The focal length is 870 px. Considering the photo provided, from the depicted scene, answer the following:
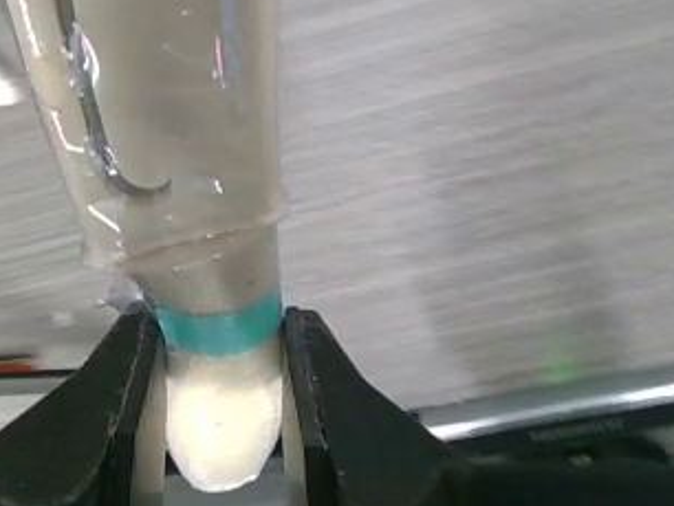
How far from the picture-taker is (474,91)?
21.4cm

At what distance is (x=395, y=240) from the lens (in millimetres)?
256

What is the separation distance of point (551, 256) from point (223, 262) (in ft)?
0.550

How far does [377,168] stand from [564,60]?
54mm

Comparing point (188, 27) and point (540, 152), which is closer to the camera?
point (188, 27)

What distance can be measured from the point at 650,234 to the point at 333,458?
203 mm

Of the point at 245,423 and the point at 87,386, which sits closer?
the point at 87,386

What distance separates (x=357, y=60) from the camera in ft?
0.666

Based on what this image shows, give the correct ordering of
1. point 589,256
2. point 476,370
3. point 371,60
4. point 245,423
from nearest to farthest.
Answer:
point 245,423 < point 371,60 < point 589,256 < point 476,370

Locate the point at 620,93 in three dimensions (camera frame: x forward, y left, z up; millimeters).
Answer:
(218, -69, 39)

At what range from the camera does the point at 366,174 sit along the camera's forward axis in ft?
0.767

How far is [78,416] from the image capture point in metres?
0.091

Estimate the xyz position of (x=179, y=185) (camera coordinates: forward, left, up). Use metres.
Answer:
(0.109, 0.020, 0.009)

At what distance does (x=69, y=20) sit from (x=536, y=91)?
0.148 m

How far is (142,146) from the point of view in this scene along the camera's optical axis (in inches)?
4.07

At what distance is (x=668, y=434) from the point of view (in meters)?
0.350

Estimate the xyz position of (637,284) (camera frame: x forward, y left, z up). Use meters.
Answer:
(0.283, -0.094, -0.010)

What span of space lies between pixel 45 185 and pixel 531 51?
12.9cm

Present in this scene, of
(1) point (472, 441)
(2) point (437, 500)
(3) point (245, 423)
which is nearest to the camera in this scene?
(2) point (437, 500)

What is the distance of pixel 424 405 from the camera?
33.4 cm

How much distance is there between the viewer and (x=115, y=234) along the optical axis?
113mm

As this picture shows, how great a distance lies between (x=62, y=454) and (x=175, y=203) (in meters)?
0.040

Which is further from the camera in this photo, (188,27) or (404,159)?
(404,159)
